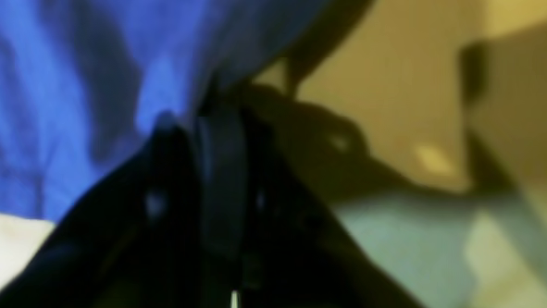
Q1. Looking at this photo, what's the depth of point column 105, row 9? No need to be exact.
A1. Around 13 cm.

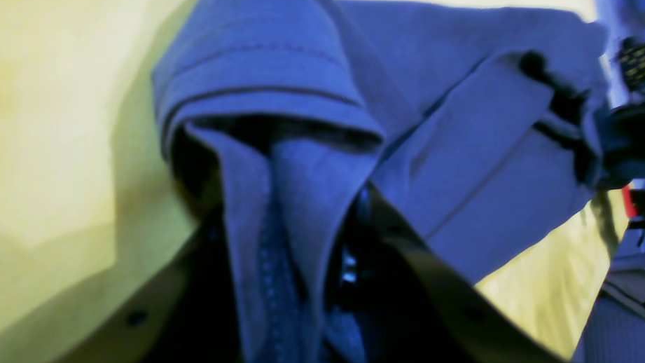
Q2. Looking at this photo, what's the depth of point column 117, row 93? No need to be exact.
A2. Around 11 cm.

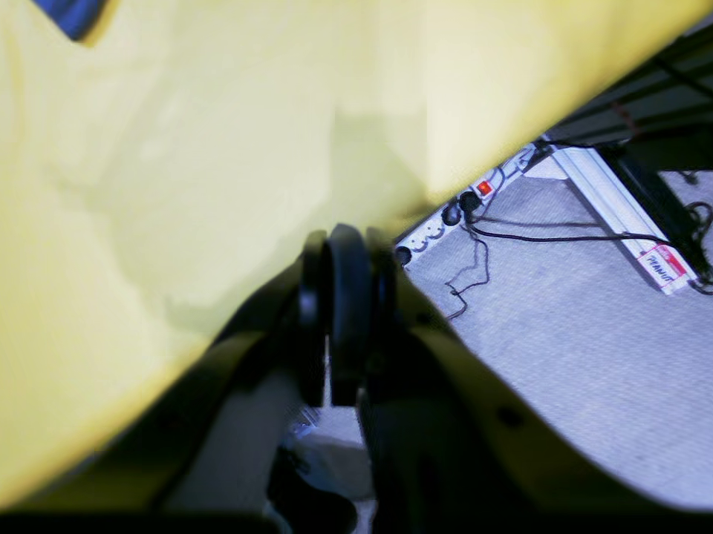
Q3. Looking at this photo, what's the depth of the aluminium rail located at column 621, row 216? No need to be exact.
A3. Around 81 cm.

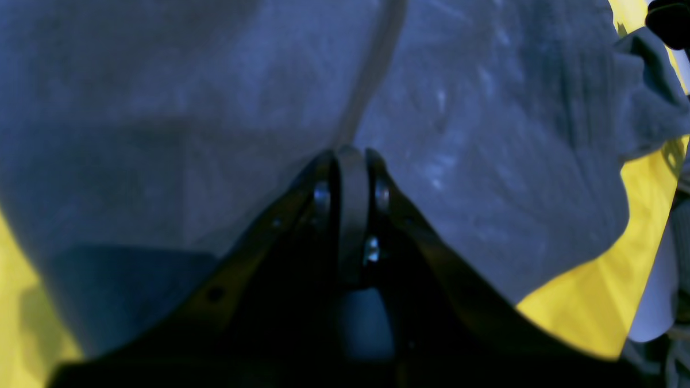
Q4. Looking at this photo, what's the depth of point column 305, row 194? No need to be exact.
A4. Around 10 cm.

